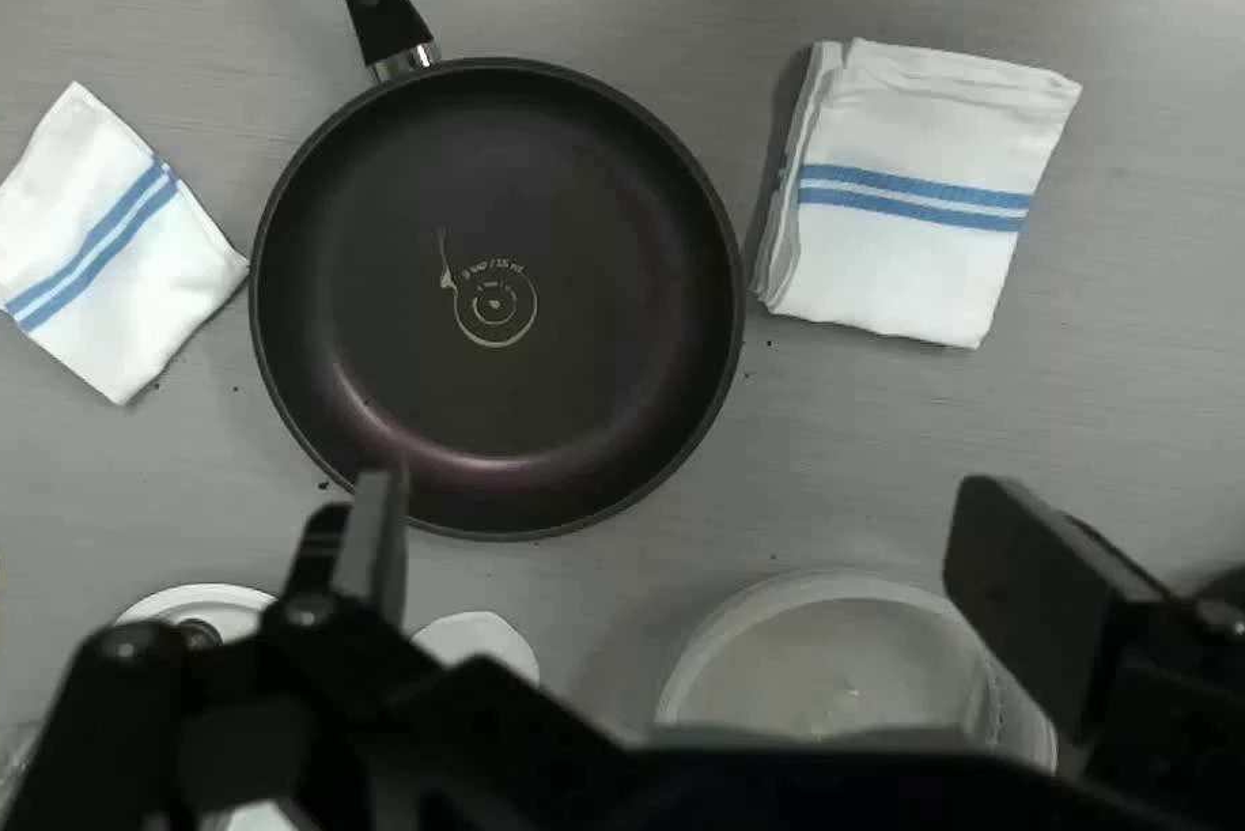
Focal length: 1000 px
How far would I have to move to get from the towel near (108,257) to the black pan near (500,291) in a straight line?
(A) 26.2 cm
(B) 5.6 cm
(C) 2.6 cm
(D) 12.1 cm
A
Would you say the towel near (108,257) is wider than 37 cm?
(A) Yes
(B) No
B
How much distance separates the camera from the towel near (108,257)?
(A) 46.0 cm
(B) 32.0 cm
(C) 66.3 cm
(D) 95.4 cm
C
